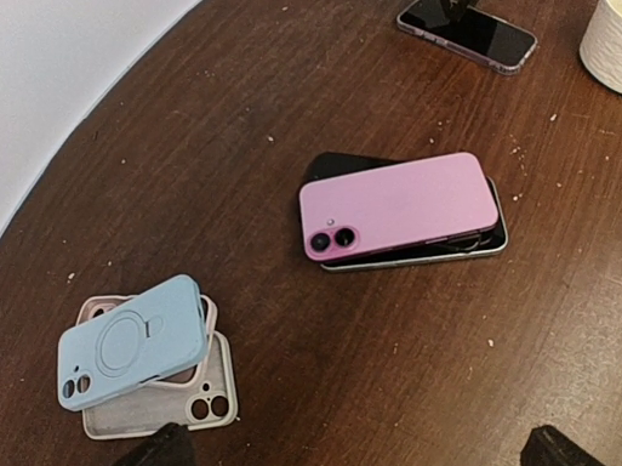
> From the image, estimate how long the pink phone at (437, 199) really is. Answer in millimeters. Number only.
144
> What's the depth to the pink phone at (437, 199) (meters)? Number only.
0.300
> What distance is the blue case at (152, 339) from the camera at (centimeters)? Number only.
27.1
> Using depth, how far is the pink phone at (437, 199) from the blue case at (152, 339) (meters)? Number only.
0.237
